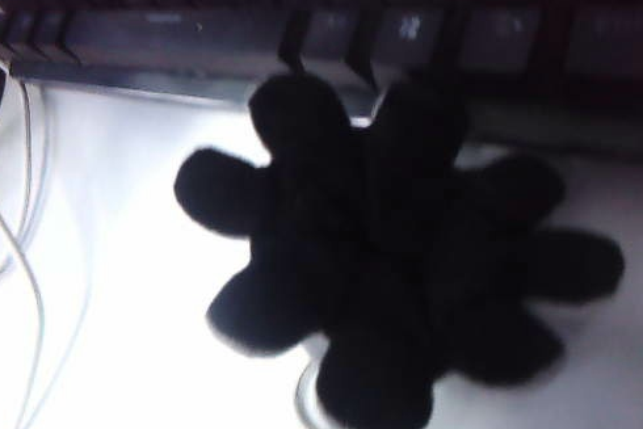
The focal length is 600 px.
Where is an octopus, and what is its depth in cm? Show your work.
Position in the image: (386, 257)
Opposite edges: (269, 153), (550, 366)
Size in pixels = sqrt((550 - 269)**2 + (366 - 153)**2) = 353 px
Physical size ~ 7.4 cm
Depth = focal length * physical size / size in pixels = 600 * 7.4 / 353 = 12.6 cm
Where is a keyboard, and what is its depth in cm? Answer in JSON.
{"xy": [373, 7], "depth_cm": 15.0}
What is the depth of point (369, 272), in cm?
12.4
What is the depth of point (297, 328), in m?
0.114
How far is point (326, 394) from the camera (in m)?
0.109
